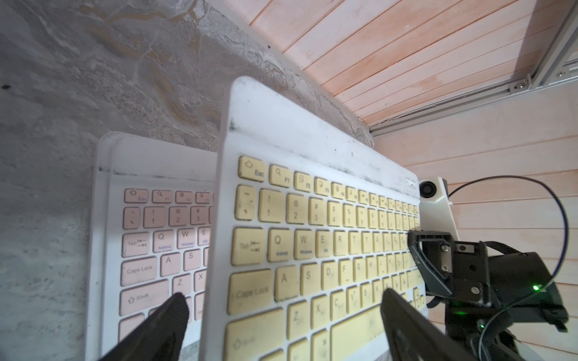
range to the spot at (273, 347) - 9 cm
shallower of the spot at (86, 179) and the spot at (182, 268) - the spot at (86, 179)
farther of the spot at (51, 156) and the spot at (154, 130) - the spot at (154, 130)
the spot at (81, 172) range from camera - 14 cm
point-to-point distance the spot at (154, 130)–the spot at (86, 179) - 6 cm
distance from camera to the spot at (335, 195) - 13 cm
